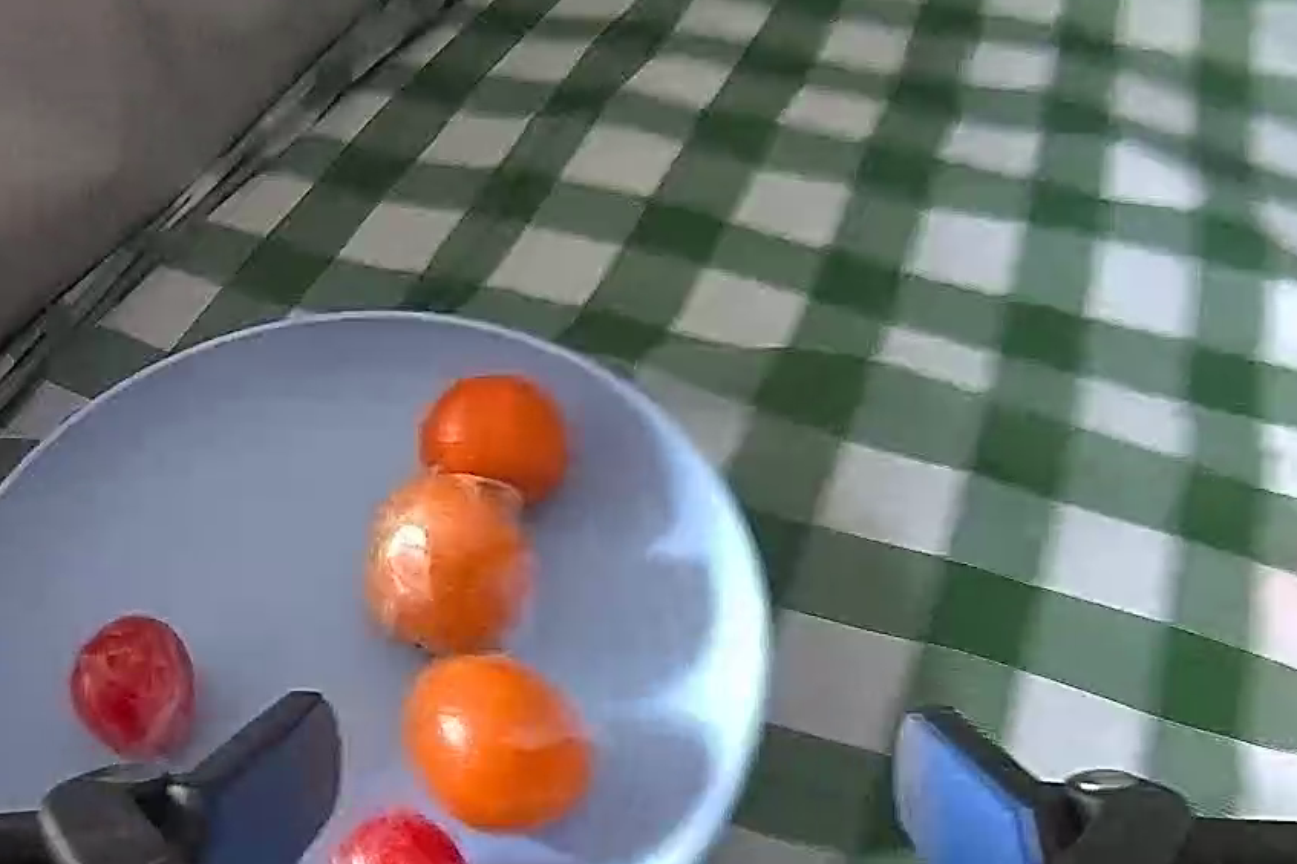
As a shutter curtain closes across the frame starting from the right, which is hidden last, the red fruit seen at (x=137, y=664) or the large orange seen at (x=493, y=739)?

The red fruit

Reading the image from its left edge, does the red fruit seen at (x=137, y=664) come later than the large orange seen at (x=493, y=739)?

No

